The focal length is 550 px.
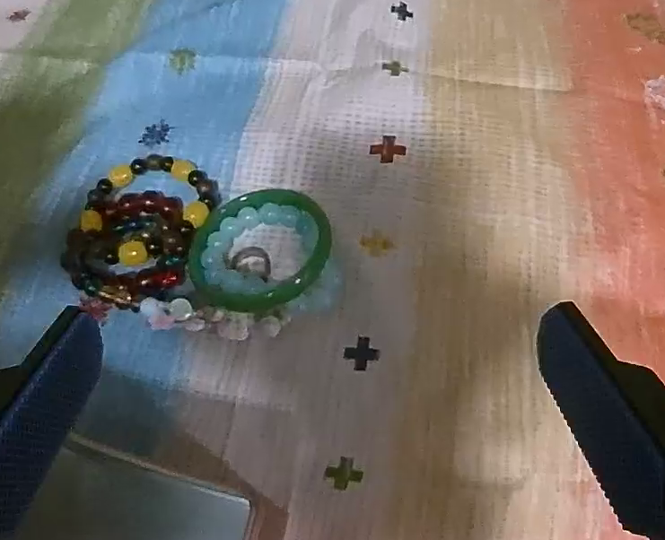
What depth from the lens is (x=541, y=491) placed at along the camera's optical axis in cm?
22.2

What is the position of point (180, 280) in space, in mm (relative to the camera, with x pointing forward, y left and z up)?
(277, 77, -7)

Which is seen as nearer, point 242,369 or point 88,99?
point 242,369

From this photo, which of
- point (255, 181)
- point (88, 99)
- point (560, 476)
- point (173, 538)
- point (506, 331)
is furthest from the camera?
point (88, 99)

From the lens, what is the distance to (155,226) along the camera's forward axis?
0.954ft

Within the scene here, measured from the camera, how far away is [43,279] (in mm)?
282

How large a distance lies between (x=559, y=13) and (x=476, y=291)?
22.6 centimetres

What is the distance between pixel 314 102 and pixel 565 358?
25.1 cm

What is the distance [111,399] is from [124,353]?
25 mm

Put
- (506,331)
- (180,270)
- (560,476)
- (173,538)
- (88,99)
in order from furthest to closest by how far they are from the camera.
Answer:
(88,99), (180,270), (506,331), (560,476), (173,538)

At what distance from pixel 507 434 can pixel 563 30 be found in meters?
0.272

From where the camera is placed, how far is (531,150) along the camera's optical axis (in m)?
0.296

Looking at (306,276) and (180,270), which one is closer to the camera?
(306,276)

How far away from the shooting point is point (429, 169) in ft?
0.968

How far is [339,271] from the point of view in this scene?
274 millimetres

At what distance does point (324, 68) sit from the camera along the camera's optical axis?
330mm

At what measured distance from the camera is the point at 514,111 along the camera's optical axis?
307 mm

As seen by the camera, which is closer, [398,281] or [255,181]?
[398,281]

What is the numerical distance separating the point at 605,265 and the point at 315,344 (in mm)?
155

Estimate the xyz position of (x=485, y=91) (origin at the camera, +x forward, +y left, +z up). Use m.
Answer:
(0.315, -0.094, 0.106)

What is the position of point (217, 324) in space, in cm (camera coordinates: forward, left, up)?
(26.7, 5.6, -2.8)

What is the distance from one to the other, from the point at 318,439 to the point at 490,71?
0.240m

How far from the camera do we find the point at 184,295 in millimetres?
276
